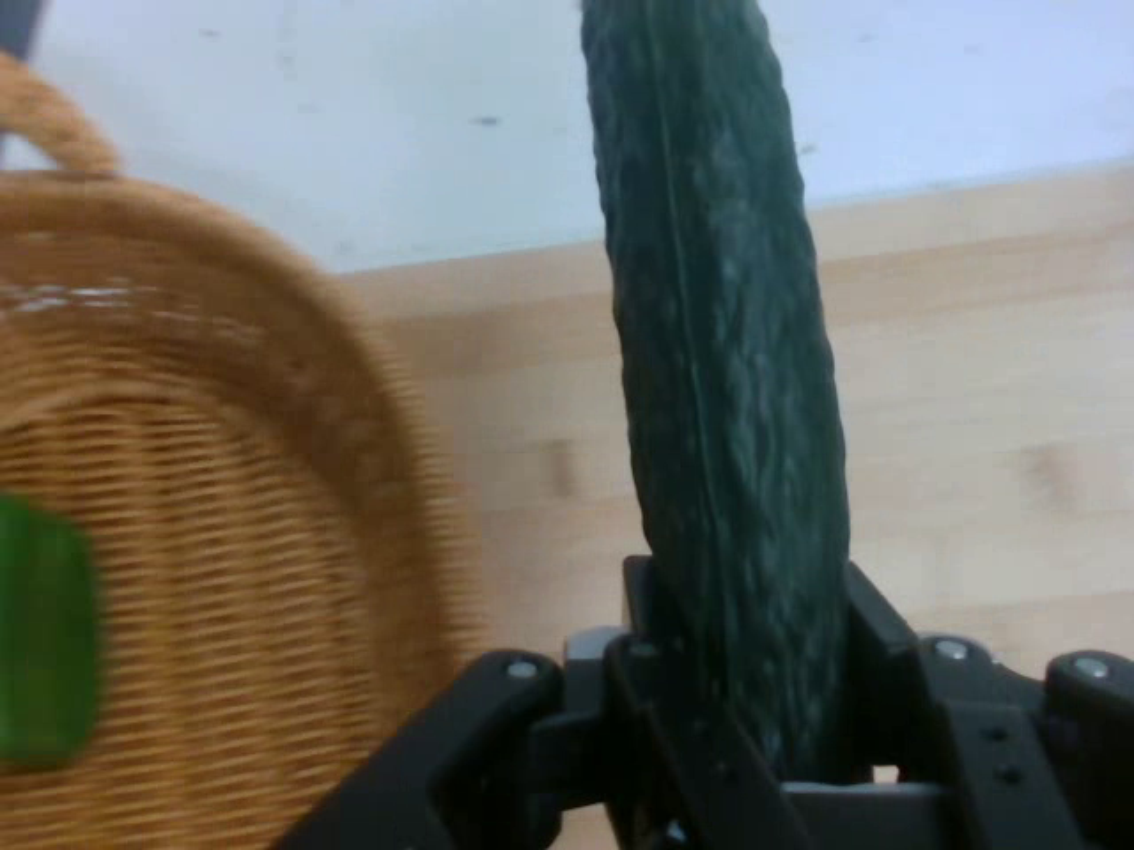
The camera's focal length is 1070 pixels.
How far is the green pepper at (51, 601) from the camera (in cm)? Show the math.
Real size ≈ 7.4 cm
Edge pixels: (51, 512), (51, 767)
Size in the image = 767 - 512 = 255 px
Distance = focal length × real size / size in the image = 1070 × 7.4 / 255 = 31.1 cm
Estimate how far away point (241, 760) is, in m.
0.33
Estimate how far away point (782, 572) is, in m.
0.14
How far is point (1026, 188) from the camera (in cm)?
36.4
